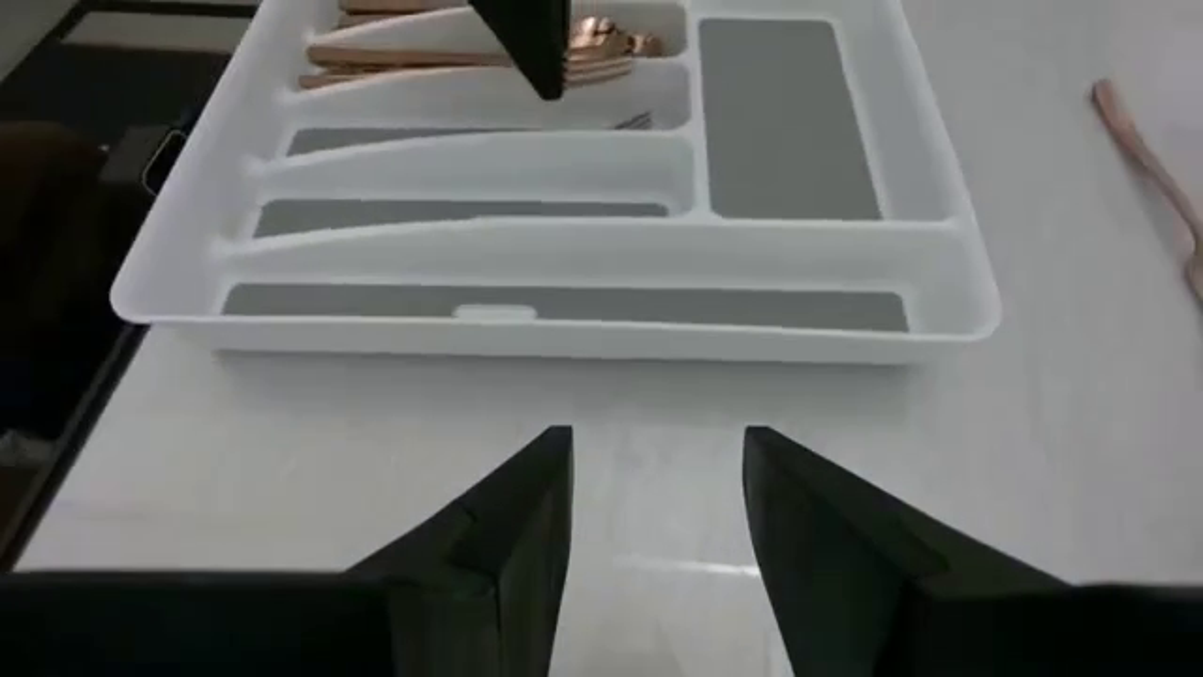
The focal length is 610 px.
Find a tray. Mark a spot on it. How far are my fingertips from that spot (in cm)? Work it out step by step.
Where the fingertips would meet: at (660, 446), depth ~ 10.9 cm
Tray: at (303, 260), depth ~ 31.4 cm
Ahead = object depth - fingertip depth = 31.4 - 10.9 = 20.5 cm
Right of the fingertips ~ -16.4 cm
Down from the fingertips ~ -6.1 cm
Straight-line distance = sqrt(ahead**2 + right**2 + down**2) = sqrt(20.5**2 + (-16.4)**2 + (-6.1)**2) = 27.0 cm
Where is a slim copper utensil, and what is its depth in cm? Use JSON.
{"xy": [1113, 111], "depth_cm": 37.1}
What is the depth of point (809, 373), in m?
0.292
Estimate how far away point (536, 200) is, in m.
0.345
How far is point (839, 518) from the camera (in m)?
0.071
